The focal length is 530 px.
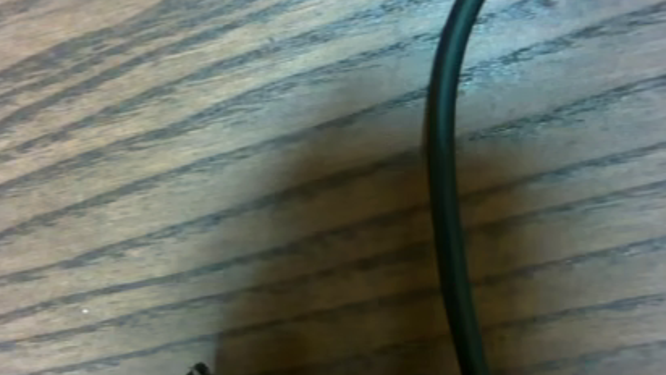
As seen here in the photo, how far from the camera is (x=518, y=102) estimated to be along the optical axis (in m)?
0.092

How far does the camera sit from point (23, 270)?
0.108 metres

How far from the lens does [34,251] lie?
10.7cm

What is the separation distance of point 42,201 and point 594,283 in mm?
107

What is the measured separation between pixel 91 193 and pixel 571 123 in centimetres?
9.2

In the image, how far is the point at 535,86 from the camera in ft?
0.300

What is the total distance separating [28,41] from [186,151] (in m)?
0.041

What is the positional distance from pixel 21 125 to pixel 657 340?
12.7 cm

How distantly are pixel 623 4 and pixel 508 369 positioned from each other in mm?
66

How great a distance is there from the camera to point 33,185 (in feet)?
0.351

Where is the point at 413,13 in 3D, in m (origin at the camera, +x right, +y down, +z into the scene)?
(0.014, -0.031, 0.094)

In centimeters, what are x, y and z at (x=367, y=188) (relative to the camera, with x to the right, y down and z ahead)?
(0.6, 0.0, 9.6)

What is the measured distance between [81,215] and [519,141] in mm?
86

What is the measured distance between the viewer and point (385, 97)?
95mm

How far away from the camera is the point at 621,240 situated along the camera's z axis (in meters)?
0.090

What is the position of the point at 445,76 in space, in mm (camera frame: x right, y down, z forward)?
(19, -19, 92)

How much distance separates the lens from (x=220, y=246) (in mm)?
101

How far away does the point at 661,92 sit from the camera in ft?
0.291
